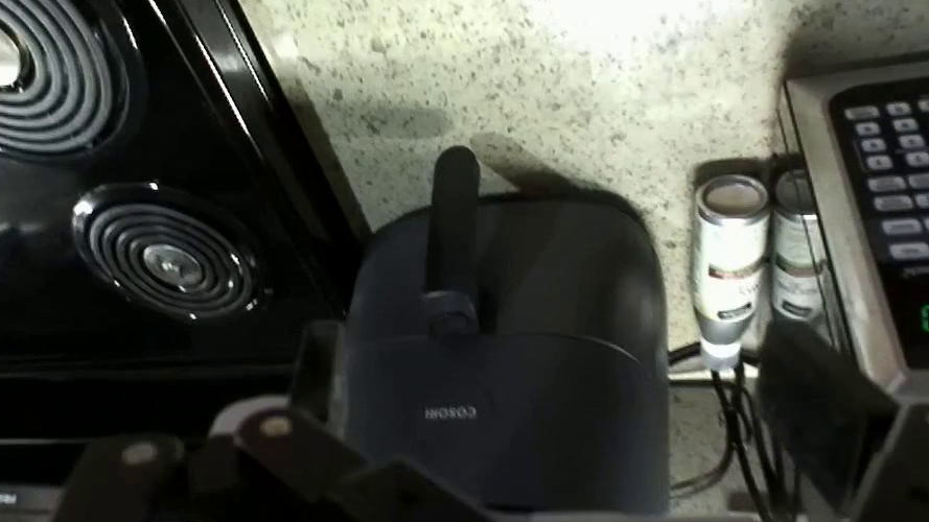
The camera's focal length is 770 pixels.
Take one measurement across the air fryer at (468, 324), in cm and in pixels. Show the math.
True span ≈ 23.7 cm
Edges: (355, 289), (668, 386)
Span in pixels = √((668 - 355)² + (386 - 289)²) = 328 px
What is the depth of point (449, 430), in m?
0.468
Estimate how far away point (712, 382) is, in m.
0.694
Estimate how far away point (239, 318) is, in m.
0.700
